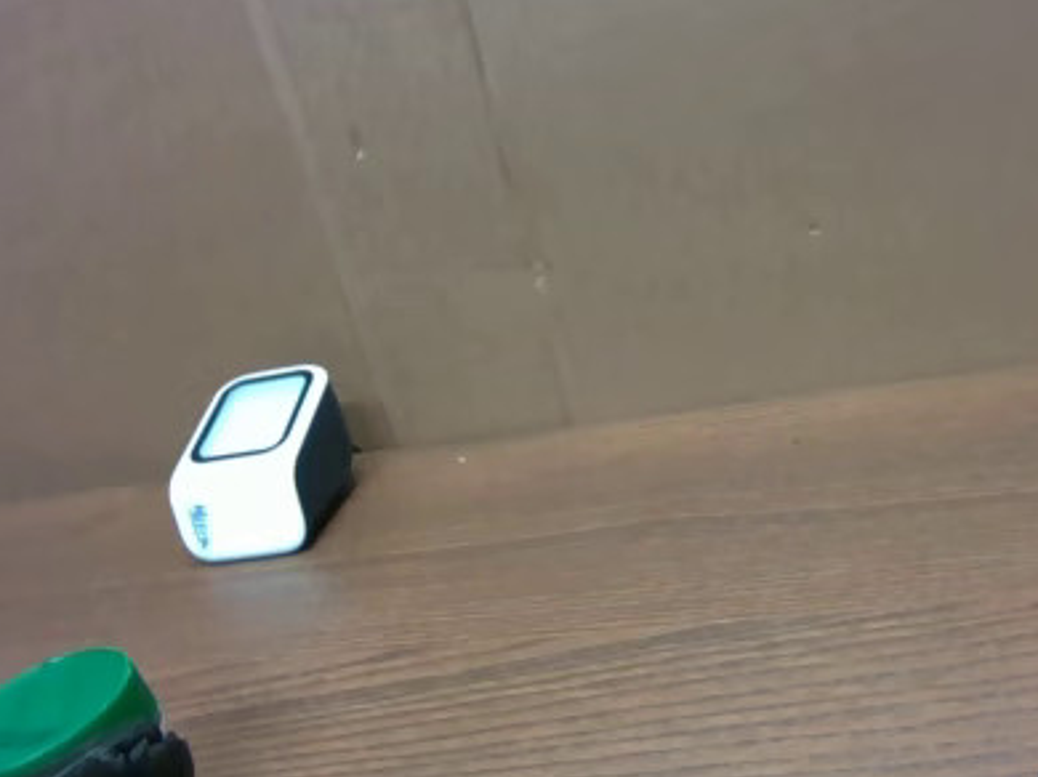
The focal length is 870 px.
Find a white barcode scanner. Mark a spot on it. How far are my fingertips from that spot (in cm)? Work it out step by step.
Where the fingertips would meet: pixel (629, 768), depth ≈ 9.5 cm
White barcode scanner: pixel (262, 480), depth ≈ 54.2 cm
Forward = object depth − fingertip depth = 54.2 − 9.5 = 44.7 cm
Right of the fingertips ≈ -23.2 cm
Down from the fingertips ≈ -1.7 cm
Distance = √(forward² + right² + down²) = √(44.7² + (-23.2)² + (-1.7)²) = 50.4 cm
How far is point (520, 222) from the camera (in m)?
0.598
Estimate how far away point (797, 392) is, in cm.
62.4
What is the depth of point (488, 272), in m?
0.619
